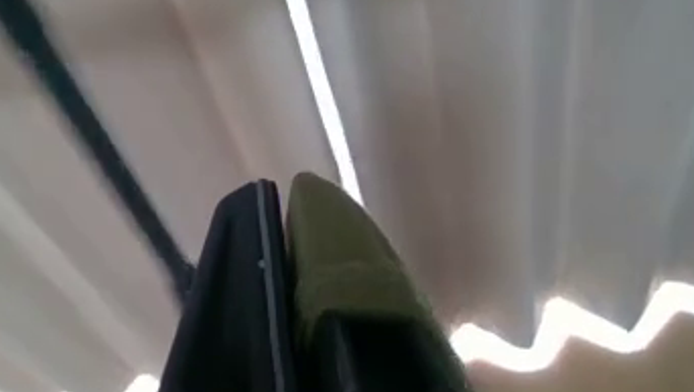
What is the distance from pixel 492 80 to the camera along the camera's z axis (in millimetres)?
710

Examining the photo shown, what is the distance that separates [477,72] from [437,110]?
0.222 ft

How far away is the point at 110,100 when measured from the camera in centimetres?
63.5

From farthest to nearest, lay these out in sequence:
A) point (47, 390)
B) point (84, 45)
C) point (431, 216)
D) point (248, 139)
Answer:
point (47, 390), point (431, 216), point (248, 139), point (84, 45)

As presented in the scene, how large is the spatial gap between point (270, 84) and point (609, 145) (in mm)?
421

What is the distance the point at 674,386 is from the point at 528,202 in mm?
540

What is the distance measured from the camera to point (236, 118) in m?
0.709

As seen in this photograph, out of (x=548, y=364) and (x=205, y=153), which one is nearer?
(x=205, y=153)

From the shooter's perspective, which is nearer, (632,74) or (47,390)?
(632,74)

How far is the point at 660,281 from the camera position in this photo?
1088mm

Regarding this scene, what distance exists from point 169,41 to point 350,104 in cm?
19.0

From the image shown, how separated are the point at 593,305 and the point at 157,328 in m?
0.700

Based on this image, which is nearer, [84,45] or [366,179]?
[84,45]

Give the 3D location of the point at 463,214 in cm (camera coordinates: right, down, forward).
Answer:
(14.6, 2.4, 90.2)

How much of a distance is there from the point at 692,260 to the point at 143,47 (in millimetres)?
870

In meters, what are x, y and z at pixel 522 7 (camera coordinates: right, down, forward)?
(0.153, -0.169, 0.640)

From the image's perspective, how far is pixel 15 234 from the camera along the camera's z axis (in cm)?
80.2

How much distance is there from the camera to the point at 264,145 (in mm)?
729

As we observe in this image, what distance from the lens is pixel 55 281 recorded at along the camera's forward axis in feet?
2.976

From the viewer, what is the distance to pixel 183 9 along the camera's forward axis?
59.6cm

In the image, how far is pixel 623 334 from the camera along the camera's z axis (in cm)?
119.4

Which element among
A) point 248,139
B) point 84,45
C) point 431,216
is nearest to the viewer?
point 84,45

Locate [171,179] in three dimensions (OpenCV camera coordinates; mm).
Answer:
(-205, -20, 752)
